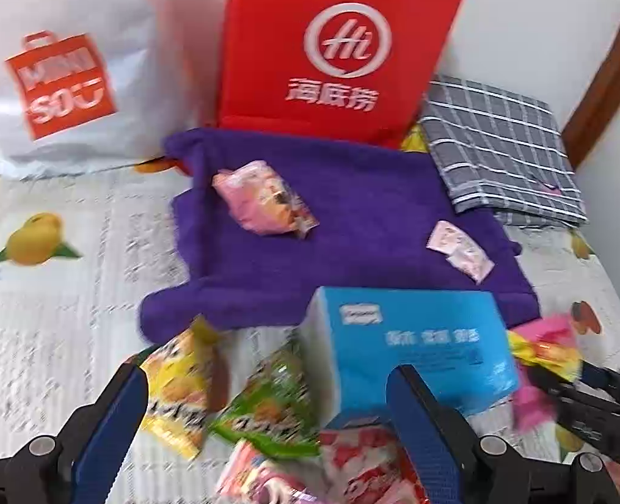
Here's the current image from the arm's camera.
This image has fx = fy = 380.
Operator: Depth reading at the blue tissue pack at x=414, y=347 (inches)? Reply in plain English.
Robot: From where the picture was taken, the blue tissue pack at x=414, y=347 is about 9.1 in away.
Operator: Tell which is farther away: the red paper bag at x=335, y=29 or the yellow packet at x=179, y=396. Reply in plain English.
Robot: Measured from the camera, the farther of the red paper bag at x=335, y=29 and the yellow packet at x=179, y=396 is the red paper bag.
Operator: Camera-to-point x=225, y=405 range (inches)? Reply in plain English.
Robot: From the look of it, point x=225, y=405 is 9.2 in from the camera.
